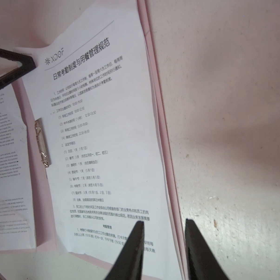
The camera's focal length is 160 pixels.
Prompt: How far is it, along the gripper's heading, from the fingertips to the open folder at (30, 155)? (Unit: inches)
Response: about 7.9 in

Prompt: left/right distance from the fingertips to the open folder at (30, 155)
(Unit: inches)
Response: 10.1 in to the left

